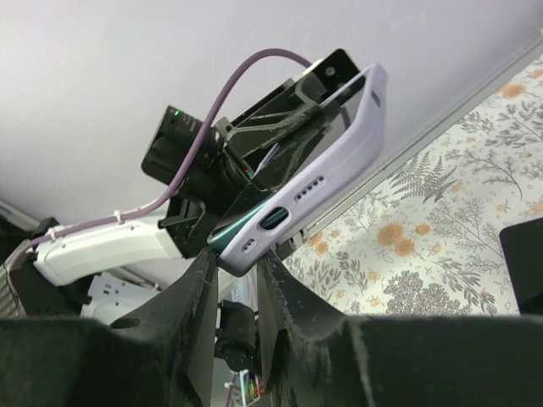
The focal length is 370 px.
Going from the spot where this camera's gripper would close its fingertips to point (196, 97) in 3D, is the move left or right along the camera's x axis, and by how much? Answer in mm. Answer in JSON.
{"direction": "left", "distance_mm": 127}

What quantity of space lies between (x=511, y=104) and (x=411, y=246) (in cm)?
27.6

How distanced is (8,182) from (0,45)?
0.893ft

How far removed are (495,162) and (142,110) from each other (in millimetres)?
590

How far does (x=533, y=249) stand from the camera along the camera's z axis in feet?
1.483

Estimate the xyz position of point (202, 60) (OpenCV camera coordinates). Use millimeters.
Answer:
(-123, -252, 639)

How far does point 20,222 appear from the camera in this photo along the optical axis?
738 mm

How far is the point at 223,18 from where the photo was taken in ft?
1.995

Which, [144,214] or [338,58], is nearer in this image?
[338,58]

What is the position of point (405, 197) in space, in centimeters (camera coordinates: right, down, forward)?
(22.8, -1.1, 64.9)

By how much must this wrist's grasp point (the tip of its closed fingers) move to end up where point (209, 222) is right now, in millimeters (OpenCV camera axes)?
(-50, 0, 224)

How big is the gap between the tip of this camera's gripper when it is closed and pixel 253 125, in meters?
0.142

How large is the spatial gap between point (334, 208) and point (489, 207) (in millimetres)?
303

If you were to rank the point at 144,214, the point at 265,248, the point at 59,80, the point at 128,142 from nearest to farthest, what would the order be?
the point at 265,248
the point at 144,214
the point at 59,80
the point at 128,142

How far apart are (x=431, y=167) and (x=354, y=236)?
17.5 cm

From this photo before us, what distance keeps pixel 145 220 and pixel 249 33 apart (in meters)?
0.401

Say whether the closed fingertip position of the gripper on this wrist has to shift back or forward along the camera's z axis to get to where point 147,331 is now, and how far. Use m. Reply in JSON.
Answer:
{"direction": "back", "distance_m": 0.110}

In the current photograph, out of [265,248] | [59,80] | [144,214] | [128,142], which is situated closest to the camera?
[265,248]

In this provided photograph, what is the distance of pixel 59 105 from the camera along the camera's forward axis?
0.639 metres

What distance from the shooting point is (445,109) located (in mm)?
734

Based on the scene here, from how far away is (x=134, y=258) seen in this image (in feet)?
1.351

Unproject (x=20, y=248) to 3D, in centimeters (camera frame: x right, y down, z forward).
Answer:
(-32.0, 5.8, 43.8)

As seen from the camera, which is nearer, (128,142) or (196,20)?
(196,20)

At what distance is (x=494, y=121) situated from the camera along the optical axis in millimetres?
612

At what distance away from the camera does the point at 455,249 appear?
1.737 ft

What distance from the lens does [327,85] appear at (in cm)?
34.2

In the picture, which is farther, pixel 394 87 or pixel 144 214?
pixel 394 87
